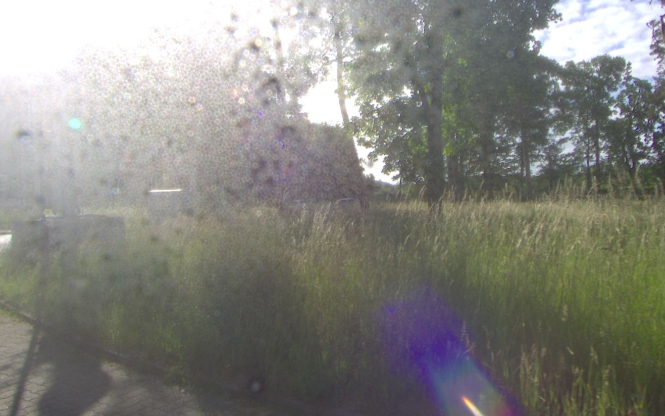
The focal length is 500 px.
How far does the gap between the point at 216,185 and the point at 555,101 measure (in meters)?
36.9

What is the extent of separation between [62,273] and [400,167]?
53.4 ft

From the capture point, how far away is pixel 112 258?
6648 millimetres

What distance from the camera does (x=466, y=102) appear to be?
18849 mm

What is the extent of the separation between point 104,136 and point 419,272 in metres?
48.7

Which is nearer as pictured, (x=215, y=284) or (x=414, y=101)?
(x=215, y=284)

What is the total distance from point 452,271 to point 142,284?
131 inches

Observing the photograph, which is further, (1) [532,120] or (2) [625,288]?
(1) [532,120]

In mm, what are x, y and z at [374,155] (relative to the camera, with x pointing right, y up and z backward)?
(1589, 1901, -18676)

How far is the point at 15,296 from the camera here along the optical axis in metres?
6.79

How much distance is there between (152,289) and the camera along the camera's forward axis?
5.43 metres

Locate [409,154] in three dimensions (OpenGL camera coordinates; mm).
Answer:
(3264, 2185, -21000)

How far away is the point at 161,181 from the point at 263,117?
31.1m

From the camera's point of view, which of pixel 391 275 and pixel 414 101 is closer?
pixel 391 275

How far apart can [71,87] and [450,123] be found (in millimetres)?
14553

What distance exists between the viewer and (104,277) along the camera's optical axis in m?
6.25

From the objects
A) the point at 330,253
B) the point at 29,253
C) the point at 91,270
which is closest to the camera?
the point at 330,253

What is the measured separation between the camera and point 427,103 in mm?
18656

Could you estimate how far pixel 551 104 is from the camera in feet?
144

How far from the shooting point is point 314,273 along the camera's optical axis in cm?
445

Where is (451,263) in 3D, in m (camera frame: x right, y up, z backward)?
(1.13, -0.50, -4.71)

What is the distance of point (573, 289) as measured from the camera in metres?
3.56

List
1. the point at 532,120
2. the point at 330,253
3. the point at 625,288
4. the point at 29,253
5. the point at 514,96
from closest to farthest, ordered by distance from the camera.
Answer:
the point at 625,288 → the point at 330,253 → the point at 29,253 → the point at 514,96 → the point at 532,120
